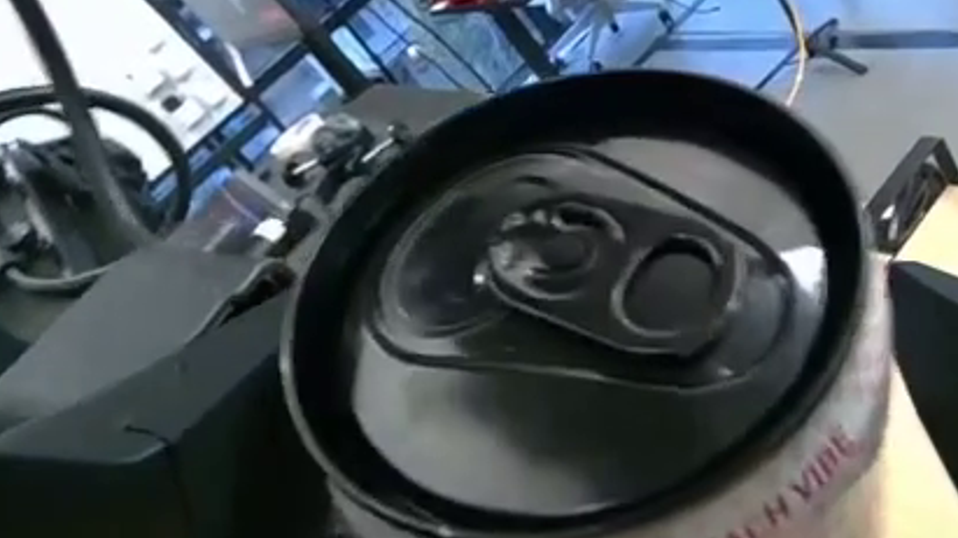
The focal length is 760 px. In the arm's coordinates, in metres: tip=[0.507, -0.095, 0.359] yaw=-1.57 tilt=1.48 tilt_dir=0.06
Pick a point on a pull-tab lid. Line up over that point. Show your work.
Pull-tab lid: at (579, 264)
Going straight down, the gripper lands at: (654, 286)
Offset right in the picture ≈ 0.004 m
Offset up in the picture ≈ -0.026 m (measured in the arm's xy plane; from this camera angle, the point appears above the landing spot)
Picture right, in the arm's axes = (cos(yaw), sin(yaw)) = (cos(-1.57), sin(-1.57)) = (0.001, -1.000)
Picture up, in the arm's axes = (-sin(yaw), cos(yaw)) = (1.000, 0.001)
Move = offset right × picture right + offset up × picture up = 0.004 × (0.001, -1.000) + (-0.026) × (1.000, 0.001) = (-0.026, -0.004) m
Target = tip + move = (0.507, -0.095) + (-0.026, -0.004) = (0.481, -0.099) m
Distance to move = √((-0.026)² + (-0.004)²) = 0.026 m
Already lined up (within 0.02 m)? 0.026 ≥ 0.02, so no
